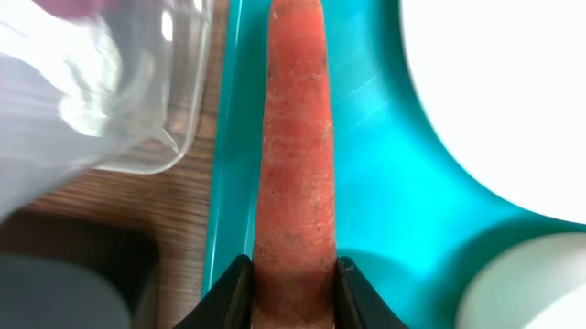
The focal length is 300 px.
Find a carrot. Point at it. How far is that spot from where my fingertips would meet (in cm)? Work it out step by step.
Where the fingertips would meet: at (290, 270), depth ≈ 9.5 cm
Carrot: at (294, 251), depth ≈ 8.0 cm
Ahead = object depth − fingertip depth = 8.0 − 9.5 = -1.5 cm
Right of the fingertips ≈ 0.1 cm
Down from the fingertips ≈ -1.0 cm
Straight-line distance = √(ahead² + right² + down²) = √((-1.5)² + 0.1² + (-1.0)²) = 1.8 cm
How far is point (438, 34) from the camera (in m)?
0.108
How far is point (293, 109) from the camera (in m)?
0.076
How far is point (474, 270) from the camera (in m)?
0.152
